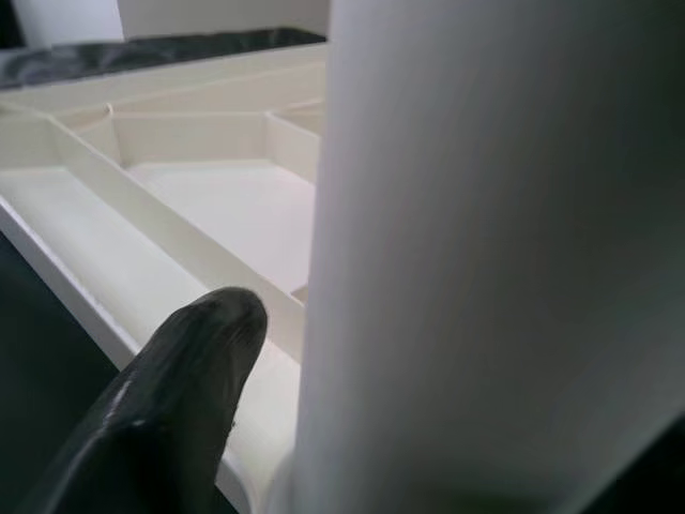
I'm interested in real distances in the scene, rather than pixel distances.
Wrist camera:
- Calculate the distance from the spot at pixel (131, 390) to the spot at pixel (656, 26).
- about 3 in
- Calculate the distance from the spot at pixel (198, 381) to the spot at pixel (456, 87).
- about 2 in
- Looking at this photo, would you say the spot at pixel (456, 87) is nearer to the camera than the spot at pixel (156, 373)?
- yep
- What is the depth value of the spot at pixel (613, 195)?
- about 2 in
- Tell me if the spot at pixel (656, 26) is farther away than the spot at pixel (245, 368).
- nope
